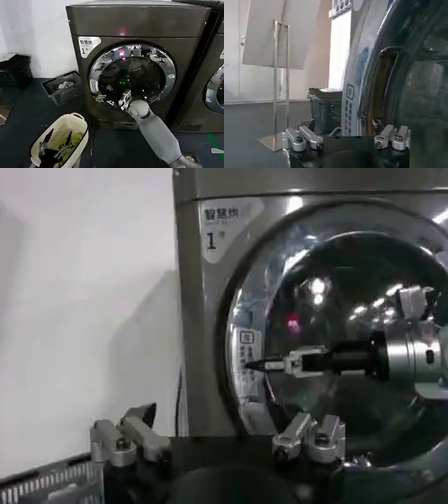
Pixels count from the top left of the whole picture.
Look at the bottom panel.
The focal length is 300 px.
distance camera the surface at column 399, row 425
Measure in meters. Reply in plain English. Depth: 0.64 metres.
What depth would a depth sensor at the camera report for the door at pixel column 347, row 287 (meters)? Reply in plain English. Its depth is about 0.66 metres.
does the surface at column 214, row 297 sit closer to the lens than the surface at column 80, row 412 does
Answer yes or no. yes
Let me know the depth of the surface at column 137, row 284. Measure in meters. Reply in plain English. It's about 1.34 metres away.
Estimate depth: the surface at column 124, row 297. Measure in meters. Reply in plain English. Maybe 1.33 metres.
